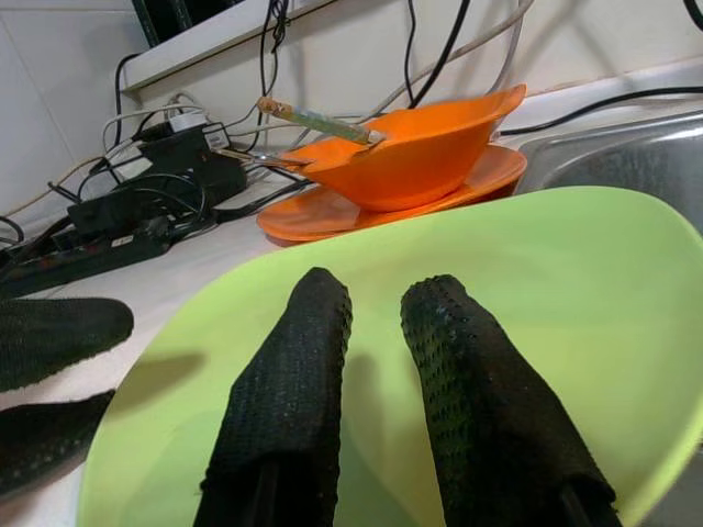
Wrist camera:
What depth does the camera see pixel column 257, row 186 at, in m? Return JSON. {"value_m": 0.672}
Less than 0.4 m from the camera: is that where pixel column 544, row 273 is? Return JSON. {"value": true}
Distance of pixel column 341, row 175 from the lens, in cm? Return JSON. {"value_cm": 30.4}
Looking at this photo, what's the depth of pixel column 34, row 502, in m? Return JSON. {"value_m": 0.162}
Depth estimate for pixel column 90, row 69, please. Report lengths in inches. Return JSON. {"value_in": 28.5}
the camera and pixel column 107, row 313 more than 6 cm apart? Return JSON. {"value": true}
